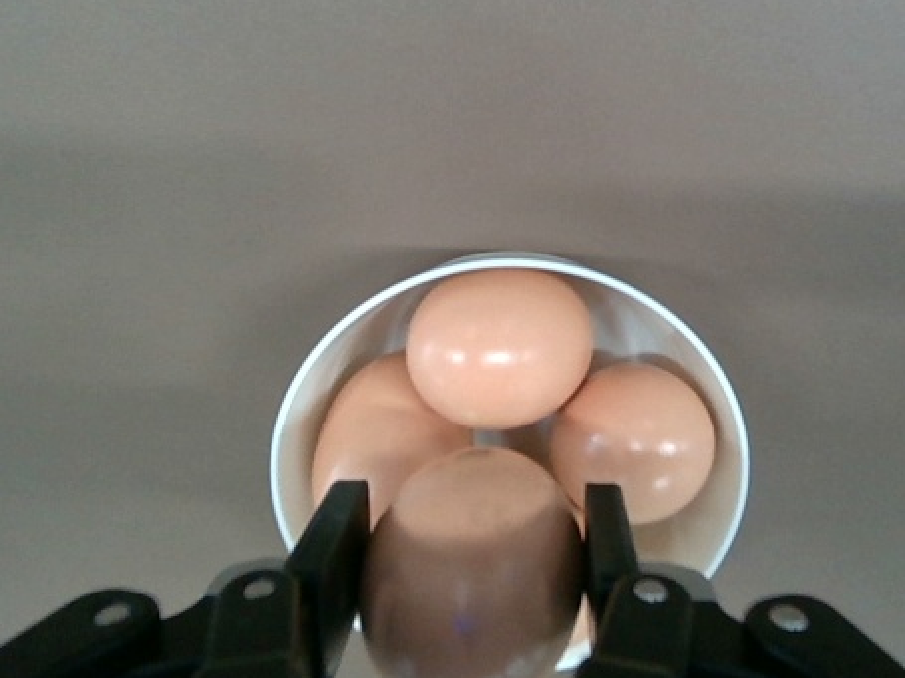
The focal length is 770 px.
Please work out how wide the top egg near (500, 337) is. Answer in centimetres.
About 4.7 centimetres
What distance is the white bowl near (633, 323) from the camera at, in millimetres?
About 211 millimetres
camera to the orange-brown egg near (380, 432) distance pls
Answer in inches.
About 7.5 inches
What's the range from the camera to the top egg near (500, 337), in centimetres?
About 18.2 centimetres
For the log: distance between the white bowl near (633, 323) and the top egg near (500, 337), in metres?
About 0.046 metres
